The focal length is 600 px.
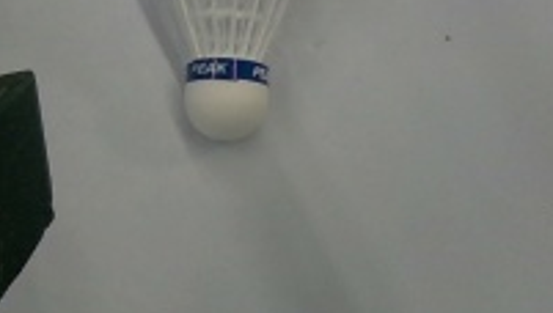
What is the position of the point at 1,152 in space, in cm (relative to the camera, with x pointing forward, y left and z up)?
(8.0, 3.7, 0.1)

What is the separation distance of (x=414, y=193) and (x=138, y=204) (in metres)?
0.087

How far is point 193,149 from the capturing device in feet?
0.632

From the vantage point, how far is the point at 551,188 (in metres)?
0.199

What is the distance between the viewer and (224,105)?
17.7cm

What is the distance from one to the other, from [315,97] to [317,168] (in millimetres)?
26

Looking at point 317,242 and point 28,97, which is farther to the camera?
point 317,242

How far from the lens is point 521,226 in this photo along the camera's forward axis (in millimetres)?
193

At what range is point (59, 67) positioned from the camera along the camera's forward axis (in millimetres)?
199

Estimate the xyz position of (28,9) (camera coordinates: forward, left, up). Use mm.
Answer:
(206, 87, 52)

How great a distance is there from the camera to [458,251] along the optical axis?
0.188 m

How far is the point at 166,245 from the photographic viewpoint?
181mm

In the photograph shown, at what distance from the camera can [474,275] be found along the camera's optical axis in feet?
0.610

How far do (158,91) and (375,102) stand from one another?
0.074 metres

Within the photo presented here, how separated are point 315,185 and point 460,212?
4.7 centimetres

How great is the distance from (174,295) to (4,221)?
10.0 centimetres

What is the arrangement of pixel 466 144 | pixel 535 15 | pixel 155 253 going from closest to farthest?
pixel 155 253 → pixel 466 144 → pixel 535 15

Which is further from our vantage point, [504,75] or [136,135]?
[504,75]

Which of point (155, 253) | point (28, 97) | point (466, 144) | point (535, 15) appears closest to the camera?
point (28, 97)

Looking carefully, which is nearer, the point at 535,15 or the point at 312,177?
the point at 312,177

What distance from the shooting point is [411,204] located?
0.193 metres

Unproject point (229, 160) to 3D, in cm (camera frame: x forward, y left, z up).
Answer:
(19.2, 1.5, -0.1)

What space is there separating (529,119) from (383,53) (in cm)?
5.5
